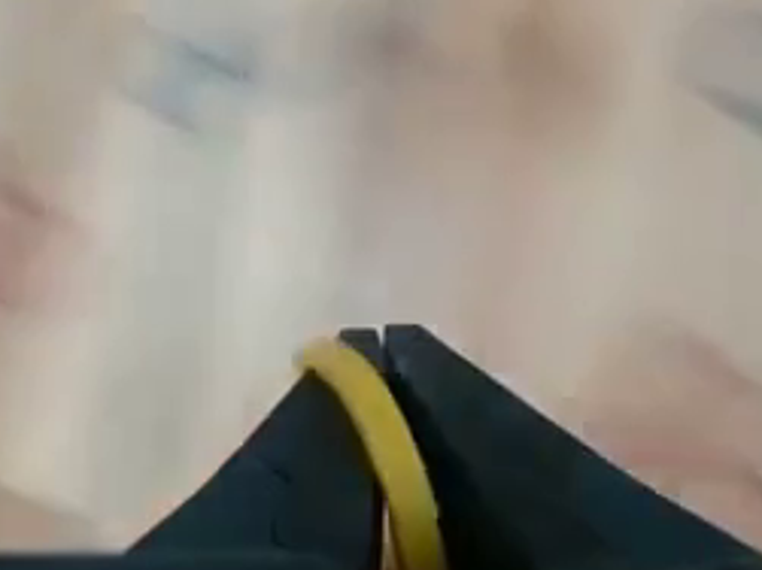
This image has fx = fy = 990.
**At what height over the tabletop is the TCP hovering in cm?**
20 centimetres

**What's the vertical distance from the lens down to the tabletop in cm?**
31 centimetres

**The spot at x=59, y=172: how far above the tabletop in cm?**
0 centimetres

